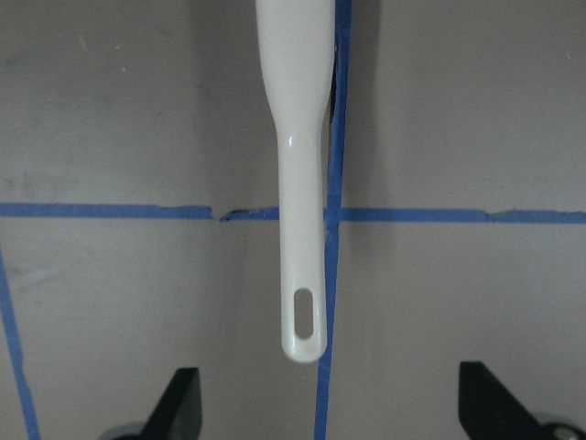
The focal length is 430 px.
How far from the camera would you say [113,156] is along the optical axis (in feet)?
0.916

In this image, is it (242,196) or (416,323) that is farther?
(416,323)

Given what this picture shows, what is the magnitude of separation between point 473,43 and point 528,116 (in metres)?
0.062

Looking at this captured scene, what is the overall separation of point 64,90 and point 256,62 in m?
0.121

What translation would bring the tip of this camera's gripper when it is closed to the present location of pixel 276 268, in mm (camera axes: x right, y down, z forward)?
(-25, -24, 149)

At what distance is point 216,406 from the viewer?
34.8 centimetres

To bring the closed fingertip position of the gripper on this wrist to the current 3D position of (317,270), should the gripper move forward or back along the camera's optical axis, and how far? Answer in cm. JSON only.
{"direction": "forward", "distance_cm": 6.2}

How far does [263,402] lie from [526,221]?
247 mm

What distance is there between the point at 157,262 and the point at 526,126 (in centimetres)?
27.0

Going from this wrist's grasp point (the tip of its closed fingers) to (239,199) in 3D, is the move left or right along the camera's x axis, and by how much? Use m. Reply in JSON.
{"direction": "left", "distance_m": 0.050}

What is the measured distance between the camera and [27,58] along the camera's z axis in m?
0.258

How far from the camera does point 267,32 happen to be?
0.206 m

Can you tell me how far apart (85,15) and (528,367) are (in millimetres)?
408

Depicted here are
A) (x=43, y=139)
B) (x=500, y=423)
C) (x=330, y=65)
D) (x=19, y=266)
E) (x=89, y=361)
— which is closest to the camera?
(x=500, y=423)

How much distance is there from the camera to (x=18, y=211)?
11.39 inches

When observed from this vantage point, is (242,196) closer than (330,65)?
No

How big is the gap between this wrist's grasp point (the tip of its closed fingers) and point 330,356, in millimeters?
183

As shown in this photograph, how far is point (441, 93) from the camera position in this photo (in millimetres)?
272

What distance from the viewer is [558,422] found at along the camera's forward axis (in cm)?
36.5

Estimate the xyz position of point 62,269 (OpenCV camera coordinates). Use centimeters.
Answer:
(-16.6, 3.5, 30.4)

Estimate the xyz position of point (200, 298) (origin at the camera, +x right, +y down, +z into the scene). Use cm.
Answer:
(-7.0, 5.7, 31.5)

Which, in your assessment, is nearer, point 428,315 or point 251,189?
point 251,189

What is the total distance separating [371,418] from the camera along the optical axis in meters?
0.357

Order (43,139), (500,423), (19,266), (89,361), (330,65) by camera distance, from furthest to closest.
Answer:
(89,361) → (19,266) → (43,139) → (330,65) → (500,423)

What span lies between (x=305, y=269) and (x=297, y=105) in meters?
0.084

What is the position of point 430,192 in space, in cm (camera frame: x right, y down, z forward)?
(9.4, -2.0, 29.4)

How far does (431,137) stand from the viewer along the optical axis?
0.923 ft
